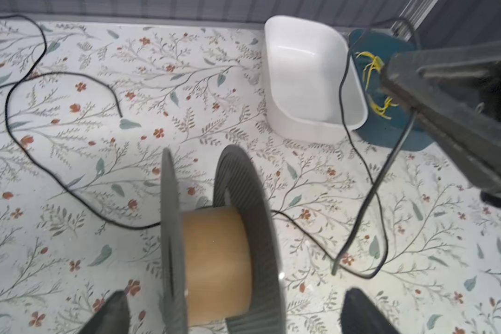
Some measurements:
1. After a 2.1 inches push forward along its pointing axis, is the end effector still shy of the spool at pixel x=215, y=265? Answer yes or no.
Yes.
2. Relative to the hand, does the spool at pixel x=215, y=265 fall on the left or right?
Left, no doubt.
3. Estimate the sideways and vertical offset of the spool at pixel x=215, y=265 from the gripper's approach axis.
Move 0.5 inches to the left and 4.0 inches down.
